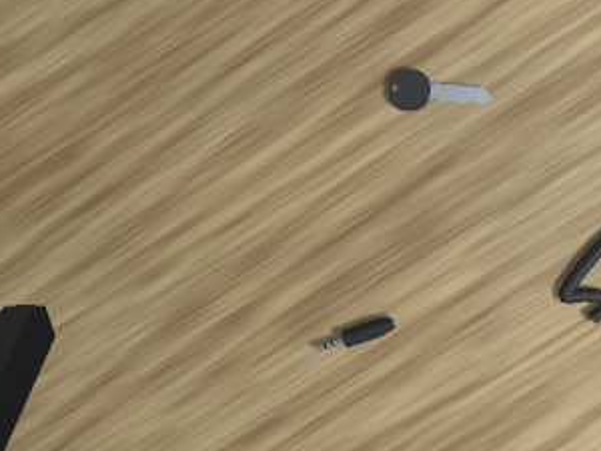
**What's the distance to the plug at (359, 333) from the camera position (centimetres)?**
39.2 centimeters

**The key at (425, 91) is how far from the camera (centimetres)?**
36.8 centimeters

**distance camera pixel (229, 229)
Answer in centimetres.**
39.7 centimeters

